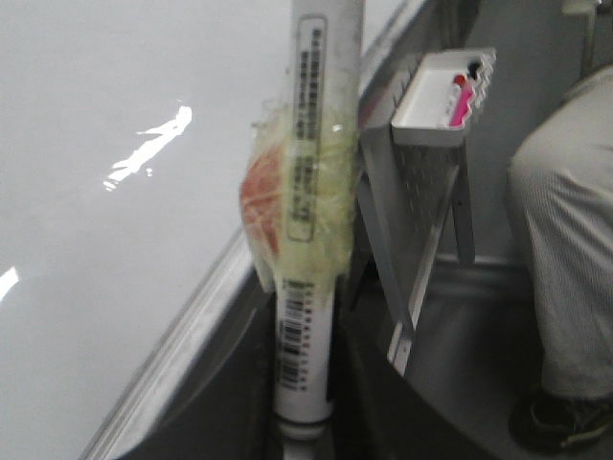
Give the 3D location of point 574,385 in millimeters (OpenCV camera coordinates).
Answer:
(513, 336, 916)

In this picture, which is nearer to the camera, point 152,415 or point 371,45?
point 152,415

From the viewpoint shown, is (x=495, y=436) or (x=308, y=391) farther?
(x=495, y=436)

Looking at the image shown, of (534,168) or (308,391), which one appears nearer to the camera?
(308,391)

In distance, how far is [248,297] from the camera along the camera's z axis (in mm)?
250

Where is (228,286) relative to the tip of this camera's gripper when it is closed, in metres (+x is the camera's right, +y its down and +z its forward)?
(-0.039, 0.005, 0.121)

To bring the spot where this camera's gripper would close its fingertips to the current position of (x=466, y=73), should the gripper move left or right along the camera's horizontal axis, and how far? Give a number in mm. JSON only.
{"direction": "right", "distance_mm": 229}

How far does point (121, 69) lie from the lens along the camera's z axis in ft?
0.815

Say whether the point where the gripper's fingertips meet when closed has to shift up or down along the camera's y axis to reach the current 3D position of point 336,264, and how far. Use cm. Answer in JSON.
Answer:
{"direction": "up", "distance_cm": 2.1}

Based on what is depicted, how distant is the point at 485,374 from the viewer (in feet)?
3.809

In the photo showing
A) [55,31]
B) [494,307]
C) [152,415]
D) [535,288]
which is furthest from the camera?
[494,307]

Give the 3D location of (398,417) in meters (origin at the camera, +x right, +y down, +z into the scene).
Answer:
(0.014, 0.031, 0.072)

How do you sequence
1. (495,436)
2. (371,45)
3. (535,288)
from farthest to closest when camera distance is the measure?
(495,436)
(535,288)
(371,45)

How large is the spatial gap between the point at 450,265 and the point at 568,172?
75.9cm

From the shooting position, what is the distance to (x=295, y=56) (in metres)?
0.096

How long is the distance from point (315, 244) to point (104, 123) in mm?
172

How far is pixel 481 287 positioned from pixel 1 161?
135.0 cm

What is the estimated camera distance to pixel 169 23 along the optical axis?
280 millimetres

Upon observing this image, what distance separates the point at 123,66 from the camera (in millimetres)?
250

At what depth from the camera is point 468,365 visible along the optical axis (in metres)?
1.191

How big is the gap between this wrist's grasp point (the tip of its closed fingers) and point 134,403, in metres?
0.115

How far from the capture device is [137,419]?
0.192 metres

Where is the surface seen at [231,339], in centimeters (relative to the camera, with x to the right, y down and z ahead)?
(-3.9, 6.6, 24.4)

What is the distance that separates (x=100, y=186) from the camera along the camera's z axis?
0.219 m

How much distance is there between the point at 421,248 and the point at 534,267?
20.4cm

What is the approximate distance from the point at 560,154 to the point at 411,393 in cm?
77.8

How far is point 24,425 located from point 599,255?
80.5 cm
